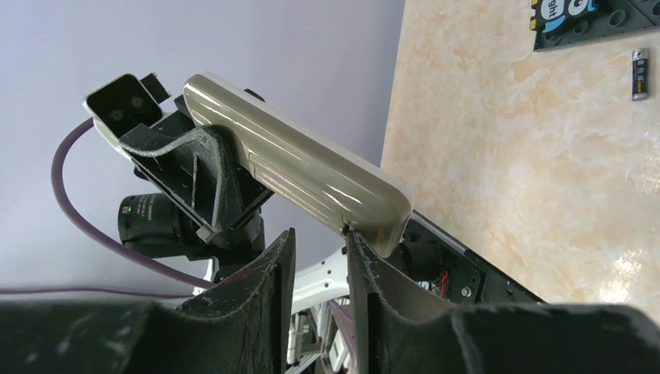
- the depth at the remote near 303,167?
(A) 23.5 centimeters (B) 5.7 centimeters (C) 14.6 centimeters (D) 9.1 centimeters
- C
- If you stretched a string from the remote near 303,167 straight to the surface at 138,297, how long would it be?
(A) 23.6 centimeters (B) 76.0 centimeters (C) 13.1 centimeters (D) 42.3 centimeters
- B
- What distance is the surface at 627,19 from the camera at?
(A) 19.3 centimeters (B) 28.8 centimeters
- B
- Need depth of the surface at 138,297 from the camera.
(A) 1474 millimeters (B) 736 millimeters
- B
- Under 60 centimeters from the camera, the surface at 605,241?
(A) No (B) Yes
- B
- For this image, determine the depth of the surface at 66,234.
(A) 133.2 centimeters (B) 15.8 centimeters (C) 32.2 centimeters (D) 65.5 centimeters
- D
